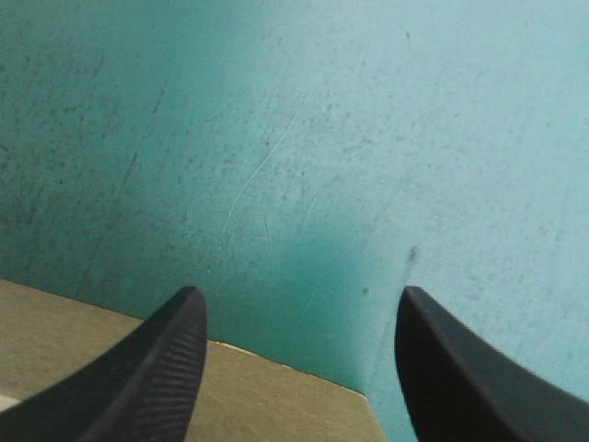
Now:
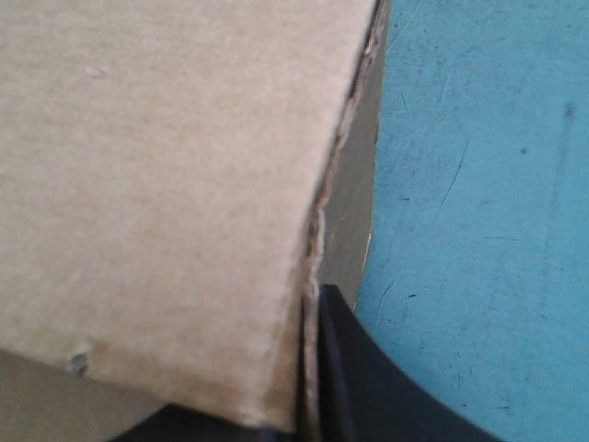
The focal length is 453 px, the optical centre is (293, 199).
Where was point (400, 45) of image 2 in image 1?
[269, 166]
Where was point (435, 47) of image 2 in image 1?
[302, 172]
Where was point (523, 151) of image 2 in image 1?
[365, 291]
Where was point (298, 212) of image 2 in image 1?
out of view
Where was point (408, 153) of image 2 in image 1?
[265, 281]
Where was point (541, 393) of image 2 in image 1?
out of view
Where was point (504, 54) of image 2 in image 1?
[364, 189]
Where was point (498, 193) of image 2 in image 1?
[339, 329]
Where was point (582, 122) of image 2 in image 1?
[422, 267]
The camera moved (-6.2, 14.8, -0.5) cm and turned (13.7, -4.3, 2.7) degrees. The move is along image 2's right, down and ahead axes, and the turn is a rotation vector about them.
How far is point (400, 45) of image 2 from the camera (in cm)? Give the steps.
Same point in image 1: (269, 166)
Lens distortion: small
Without the rotation = (269, 166) rotated by (-13.7, 4.3, -2.7) degrees = (304, 275)
Shift in y = 275 - 45 = 230 px
Pixels from centre = 275 - 199 = 76 px
Depth = (focal length × move down - pixels from centre × move ahead) / shift = (453 × 14.8 - 76 × (-0.5)) / 230 = (6704.4 - (-38)) / 230 = 6742.4 / 230 = 29.3 cm
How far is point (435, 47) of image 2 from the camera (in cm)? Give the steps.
Same point in image 1: (302, 172)
Lens distortion: small
Without the rotation = (302, 172) rotated by (-13.7, 4.3, -2.7) degrees = (338, 280)
Shift in y = 280 - 47 = 233 px
Pixels from centre = 280 - 199 = 81 px
Depth = (focal length × move down - pixels from centre × move ahead) / shift = (453 × 14.8 - 81 × (-0.5)) / 233 = (6704.4 - (-40.5)) / 233 = 6744.9 / 233 = 28.9 cm
